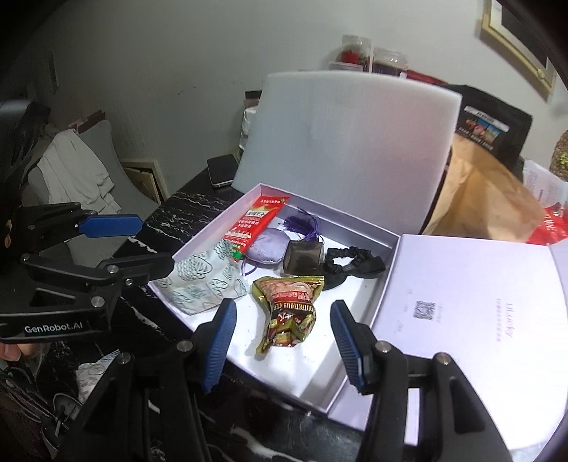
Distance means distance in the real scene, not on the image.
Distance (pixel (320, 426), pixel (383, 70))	478 millimetres.
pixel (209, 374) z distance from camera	70 millimetres.
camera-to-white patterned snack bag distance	205 millimetres.
